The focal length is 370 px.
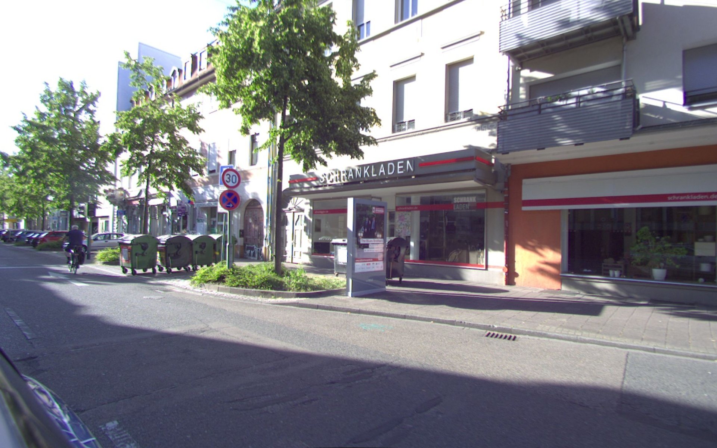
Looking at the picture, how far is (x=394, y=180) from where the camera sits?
12733mm

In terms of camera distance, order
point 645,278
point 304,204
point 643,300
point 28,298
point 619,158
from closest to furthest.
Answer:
point 28,298, point 643,300, point 619,158, point 645,278, point 304,204

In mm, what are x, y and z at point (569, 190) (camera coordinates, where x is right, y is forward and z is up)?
(6075, 10435, 861)

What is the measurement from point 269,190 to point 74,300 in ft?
41.9

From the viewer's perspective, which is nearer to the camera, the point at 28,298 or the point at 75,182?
the point at 28,298

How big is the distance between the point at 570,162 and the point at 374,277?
6427mm

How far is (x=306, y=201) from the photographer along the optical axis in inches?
715

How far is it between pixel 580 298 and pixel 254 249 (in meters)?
16.6

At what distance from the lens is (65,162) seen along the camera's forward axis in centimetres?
2554

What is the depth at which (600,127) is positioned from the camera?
892 centimetres

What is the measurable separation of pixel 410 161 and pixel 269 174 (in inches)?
397

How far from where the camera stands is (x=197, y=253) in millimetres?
15183

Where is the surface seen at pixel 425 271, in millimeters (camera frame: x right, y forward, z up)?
(2641, 13587, -1726)

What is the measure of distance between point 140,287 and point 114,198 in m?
30.3

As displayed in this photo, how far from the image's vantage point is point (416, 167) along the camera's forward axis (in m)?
12.4

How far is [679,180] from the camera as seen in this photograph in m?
8.91

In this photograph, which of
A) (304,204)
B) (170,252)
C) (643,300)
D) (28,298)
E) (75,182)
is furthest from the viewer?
(75,182)

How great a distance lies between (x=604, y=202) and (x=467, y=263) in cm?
448

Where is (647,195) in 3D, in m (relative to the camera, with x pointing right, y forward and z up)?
(7.35, 9.30, 0.68)

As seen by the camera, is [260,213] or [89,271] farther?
[260,213]

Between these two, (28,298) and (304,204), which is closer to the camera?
(28,298)

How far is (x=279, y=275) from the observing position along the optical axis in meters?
11.6

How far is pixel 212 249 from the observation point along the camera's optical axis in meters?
15.9
